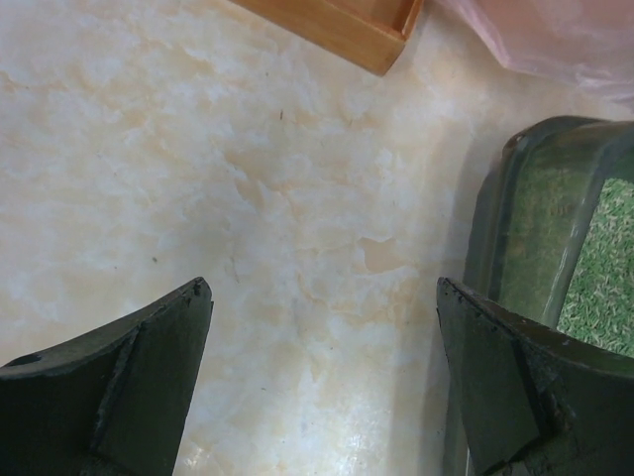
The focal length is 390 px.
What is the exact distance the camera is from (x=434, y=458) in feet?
1.003

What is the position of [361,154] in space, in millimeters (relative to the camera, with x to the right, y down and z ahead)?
(32, -68, 313)

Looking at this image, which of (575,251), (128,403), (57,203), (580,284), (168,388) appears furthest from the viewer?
(580,284)

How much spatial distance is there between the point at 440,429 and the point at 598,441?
0.277 meters

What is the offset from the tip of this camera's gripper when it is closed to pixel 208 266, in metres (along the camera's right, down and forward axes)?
(-0.083, 0.001, 0.132)

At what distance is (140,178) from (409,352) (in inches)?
9.56

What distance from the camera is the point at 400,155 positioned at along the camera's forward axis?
321mm

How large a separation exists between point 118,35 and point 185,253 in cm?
16.7

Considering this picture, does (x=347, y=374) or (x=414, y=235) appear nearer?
(x=347, y=374)

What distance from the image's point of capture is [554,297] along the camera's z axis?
0.229m

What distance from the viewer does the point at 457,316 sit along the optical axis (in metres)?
0.127

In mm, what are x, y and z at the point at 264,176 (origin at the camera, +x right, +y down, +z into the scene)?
(-44, -48, 295)

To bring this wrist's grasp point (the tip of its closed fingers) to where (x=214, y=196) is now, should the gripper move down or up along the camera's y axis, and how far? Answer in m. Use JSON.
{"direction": "up", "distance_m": 0.050}

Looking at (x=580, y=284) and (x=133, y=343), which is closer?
(x=133, y=343)

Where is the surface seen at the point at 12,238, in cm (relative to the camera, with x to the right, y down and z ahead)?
(-20.6, 0.0, 25.5)

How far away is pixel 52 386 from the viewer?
0.062m

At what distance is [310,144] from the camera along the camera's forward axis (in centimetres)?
30.5

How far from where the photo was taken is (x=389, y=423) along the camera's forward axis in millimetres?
300

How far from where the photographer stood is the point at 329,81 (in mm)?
313

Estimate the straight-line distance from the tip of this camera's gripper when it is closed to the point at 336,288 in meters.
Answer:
0.152

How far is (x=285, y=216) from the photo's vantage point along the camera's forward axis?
0.970 feet

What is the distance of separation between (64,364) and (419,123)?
0.312 metres

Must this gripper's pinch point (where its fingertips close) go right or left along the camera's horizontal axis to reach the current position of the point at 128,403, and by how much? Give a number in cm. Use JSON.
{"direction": "left", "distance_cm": 4.4}

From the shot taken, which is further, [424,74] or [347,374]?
[424,74]

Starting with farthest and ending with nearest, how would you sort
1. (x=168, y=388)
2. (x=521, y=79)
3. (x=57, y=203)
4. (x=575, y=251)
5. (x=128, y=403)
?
(x=521, y=79) → (x=57, y=203) → (x=575, y=251) → (x=168, y=388) → (x=128, y=403)

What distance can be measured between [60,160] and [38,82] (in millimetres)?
56

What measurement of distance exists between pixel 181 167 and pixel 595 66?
0.958 feet
